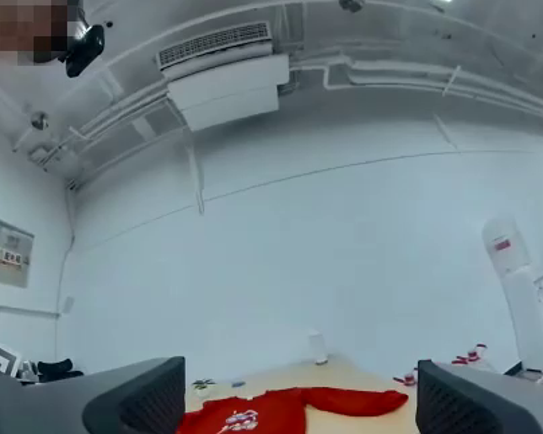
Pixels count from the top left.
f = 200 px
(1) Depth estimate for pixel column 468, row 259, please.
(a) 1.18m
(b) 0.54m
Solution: a
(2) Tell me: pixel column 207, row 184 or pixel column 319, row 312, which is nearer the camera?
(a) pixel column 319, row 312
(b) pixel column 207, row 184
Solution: a
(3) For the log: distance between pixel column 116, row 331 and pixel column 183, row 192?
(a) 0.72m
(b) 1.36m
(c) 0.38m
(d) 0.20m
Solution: b
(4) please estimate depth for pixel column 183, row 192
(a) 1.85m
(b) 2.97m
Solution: a
